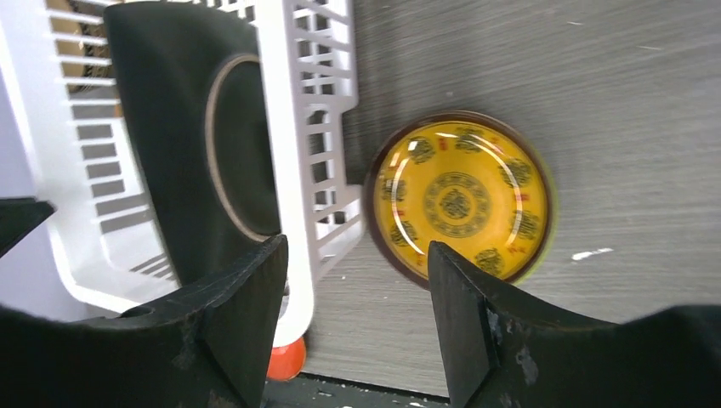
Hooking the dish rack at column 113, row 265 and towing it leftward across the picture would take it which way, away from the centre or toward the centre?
away from the centre
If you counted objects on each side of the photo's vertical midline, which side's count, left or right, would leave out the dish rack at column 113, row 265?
right
